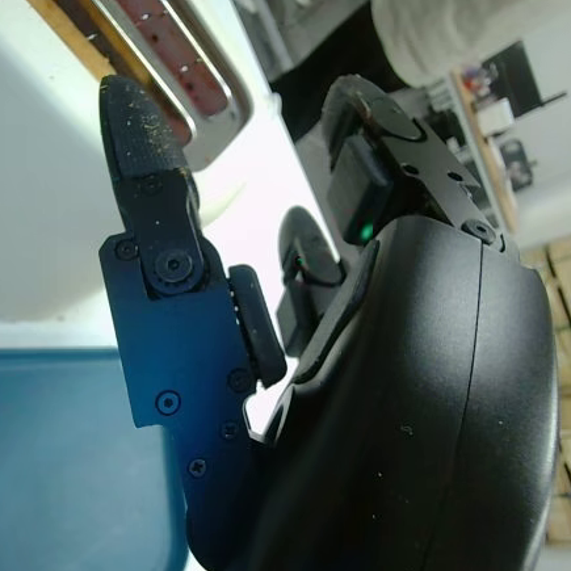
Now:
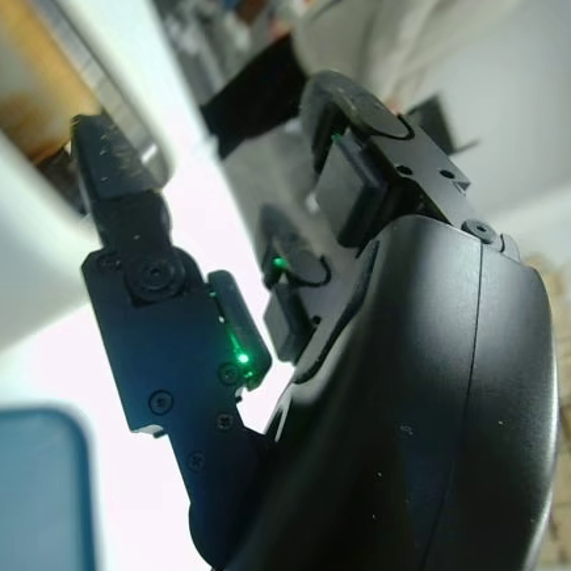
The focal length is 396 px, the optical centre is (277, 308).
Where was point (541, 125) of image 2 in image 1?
out of view
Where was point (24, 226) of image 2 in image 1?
hidden
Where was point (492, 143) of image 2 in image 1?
out of view
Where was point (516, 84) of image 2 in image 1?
out of view
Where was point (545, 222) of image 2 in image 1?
out of view
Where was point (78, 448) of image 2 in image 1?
hidden
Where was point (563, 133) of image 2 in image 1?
out of view
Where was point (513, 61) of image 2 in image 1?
out of view
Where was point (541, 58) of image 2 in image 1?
out of view
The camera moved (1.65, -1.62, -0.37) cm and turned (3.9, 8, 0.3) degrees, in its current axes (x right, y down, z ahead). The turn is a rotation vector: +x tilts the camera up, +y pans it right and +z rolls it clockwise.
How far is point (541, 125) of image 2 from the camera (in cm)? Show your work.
Same point in image 1: out of view, so can't triangulate
Depth: about 313.1 cm
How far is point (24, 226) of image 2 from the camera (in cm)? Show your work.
Same point in image 1: hidden, so can't triangulate
Depth: about 14.3 cm
